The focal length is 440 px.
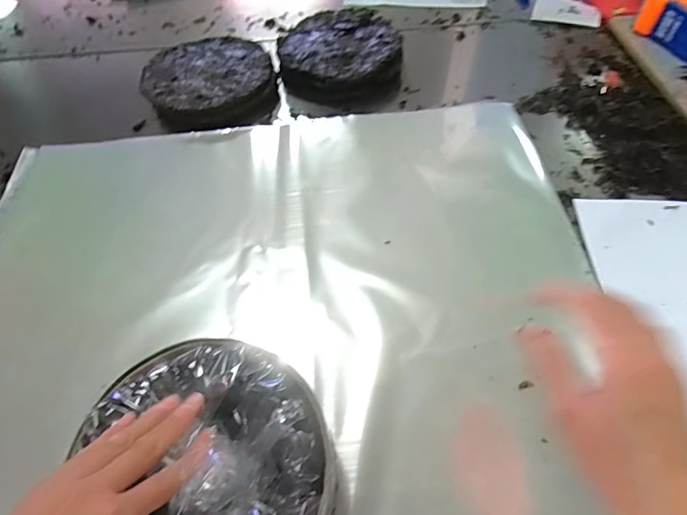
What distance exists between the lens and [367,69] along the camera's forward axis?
0.673 metres

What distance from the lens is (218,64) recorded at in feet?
2.367

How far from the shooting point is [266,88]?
67.8 centimetres

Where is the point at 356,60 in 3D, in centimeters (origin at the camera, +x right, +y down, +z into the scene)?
(2.0, -31.1, 69.1)

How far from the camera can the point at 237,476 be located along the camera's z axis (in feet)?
1.052

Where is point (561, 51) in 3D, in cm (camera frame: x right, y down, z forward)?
(37.2, -35.1, 74.6)

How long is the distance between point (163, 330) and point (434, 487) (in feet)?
1.041

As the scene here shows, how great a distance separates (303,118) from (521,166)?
1.080 feet

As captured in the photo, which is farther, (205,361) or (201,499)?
(205,361)

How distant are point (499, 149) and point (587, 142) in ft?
0.409

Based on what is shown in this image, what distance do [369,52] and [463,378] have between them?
1.726 feet

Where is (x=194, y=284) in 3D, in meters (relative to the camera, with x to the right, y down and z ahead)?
(-0.174, 0.031, 0.510)

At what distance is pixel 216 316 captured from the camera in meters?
0.490

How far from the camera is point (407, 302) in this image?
481 mm

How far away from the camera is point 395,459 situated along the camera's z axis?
0.392 m

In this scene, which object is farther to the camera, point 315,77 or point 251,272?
point 315,77

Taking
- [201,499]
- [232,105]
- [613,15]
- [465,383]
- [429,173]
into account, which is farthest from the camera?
[613,15]

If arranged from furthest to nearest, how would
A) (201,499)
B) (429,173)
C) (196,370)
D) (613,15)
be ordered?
(613,15)
(429,173)
(196,370)
(201,499)

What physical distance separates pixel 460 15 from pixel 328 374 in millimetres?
718

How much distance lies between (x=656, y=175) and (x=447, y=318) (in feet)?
1.134

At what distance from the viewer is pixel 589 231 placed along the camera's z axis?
517mm

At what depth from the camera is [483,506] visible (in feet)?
1.294
